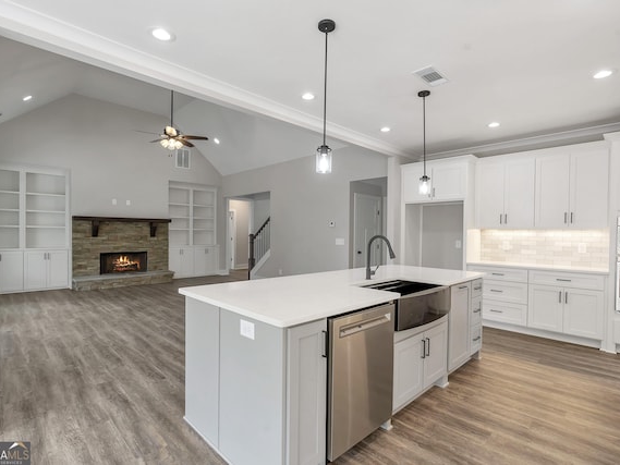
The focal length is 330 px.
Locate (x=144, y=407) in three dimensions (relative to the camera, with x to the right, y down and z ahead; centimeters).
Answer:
(-128, 136, 253)

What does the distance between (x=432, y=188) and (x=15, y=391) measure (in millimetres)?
5584

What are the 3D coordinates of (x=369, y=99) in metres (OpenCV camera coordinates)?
(0.67, -1.47, 3.62)

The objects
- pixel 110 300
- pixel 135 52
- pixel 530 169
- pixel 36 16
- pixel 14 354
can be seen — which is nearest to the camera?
pixel 36 16

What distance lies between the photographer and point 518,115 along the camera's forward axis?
4.05 m

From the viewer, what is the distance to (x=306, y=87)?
3324mm

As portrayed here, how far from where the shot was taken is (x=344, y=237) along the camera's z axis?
6.53 m

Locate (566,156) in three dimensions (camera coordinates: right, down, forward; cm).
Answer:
(336, -100, 429)

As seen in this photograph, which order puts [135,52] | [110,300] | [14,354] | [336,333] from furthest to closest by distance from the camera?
[110,300], [14,354], [135,52], [336,333]

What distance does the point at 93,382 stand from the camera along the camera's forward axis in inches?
115

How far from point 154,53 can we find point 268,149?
5092 mm

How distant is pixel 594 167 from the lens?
4.08 metres

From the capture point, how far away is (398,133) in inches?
191

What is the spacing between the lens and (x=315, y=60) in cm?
280

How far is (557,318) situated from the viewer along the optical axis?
4.22 metres

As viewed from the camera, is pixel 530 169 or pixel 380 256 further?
pixel 380 256

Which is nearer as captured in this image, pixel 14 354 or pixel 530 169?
pixel 14 354

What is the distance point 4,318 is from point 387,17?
6393 mm

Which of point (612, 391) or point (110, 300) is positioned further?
point (110, 300)

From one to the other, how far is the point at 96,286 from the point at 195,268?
9.00 feet

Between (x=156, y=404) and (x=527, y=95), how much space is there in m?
4.57

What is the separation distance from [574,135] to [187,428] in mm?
5784

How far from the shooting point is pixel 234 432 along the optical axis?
1.89 m
